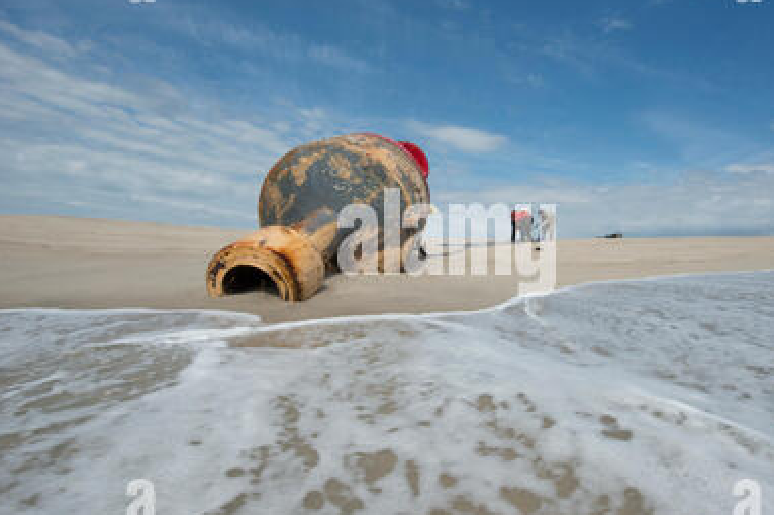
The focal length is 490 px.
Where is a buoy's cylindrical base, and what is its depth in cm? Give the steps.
Pixel: (267, 265)
Opposite edges: (207, 271), (324, 261)
Apparent span = sqrt((324 - 207)**2 + (271 - 261)**2) = 117 px
Physical span ~ 99.7 cm
Distance = focal length * physical span / apparent span = 490 * 99.7 / 117 = 417.5 cm
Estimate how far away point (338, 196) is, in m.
5.07
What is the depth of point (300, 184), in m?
5.14
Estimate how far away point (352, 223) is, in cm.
512.8
